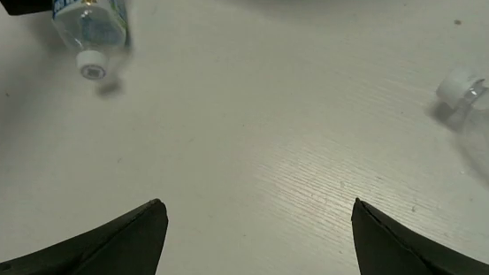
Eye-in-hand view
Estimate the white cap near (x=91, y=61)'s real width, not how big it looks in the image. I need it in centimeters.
3.0 cm.
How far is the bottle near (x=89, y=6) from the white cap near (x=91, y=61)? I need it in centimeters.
5.8 cm.
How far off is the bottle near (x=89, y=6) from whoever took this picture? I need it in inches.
14.2 in.
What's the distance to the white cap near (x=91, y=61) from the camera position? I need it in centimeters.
36.0 cm.
